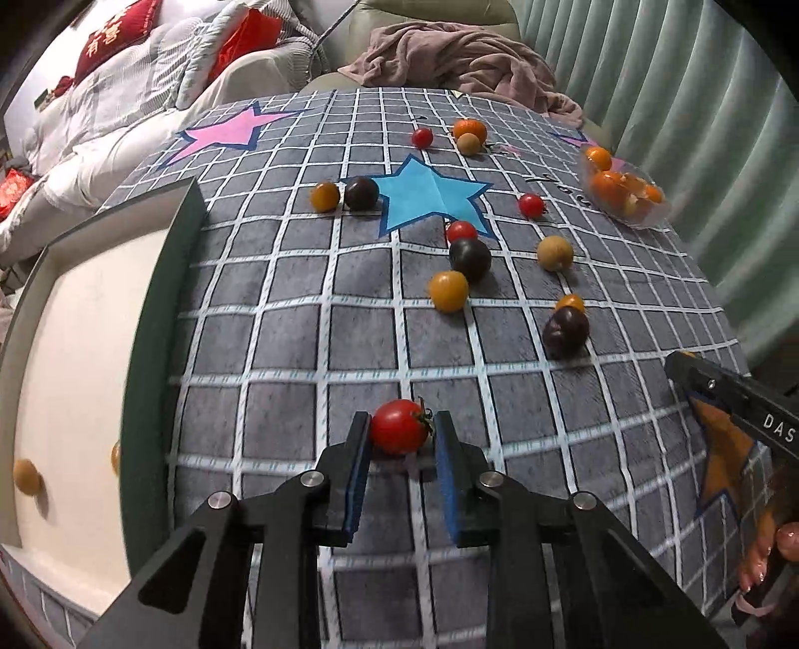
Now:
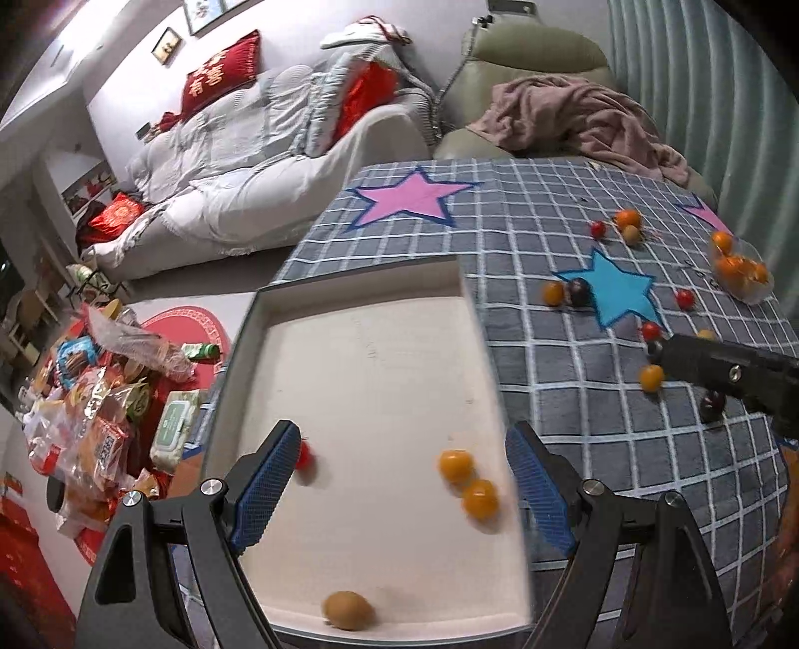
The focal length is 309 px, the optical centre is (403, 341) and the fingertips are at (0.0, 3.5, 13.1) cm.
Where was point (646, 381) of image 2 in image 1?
[439, 294]
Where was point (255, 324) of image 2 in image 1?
[43, 280]
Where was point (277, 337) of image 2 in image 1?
[55, 290]
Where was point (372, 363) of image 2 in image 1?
[95, 305]
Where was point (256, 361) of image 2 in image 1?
[40, 315]
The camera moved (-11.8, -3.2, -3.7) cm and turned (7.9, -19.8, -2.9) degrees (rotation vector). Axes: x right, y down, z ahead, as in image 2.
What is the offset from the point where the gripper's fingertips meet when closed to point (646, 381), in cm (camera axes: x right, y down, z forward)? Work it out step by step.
Same point in image 1: (439, 294)
Lens distortion: too large to triangulate
Depth by eye ~ 18.3 cm
Right of the camera ~ 18.9 cm
Down from the camera ~ 3.1 cm
Offset = (right, down, depth) - fingertips = (18.9, 3.1, 18.3) - (0.0, 3.5, 13.1) = (18.9, -0.4, 5.2) cm
If I closed now, would that point be between the fingertips? no
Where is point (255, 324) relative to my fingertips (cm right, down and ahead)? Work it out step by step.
Same point in image 1: (43, 280)
Lens distortion: too large to triangulate
Depth by eye ~ 28.0 cm
Right of the camera ~ -14.5 cm
Down from the camera ~ -1.7 cm
Offset = (right, down, depth) - fingertips = (-14.5, -1.7, 28.0) - (0.0, 3.5, 13.1) = (-14.5, -5.2, 14.9) cm
If I closed now, would that point be between the fingertips? no
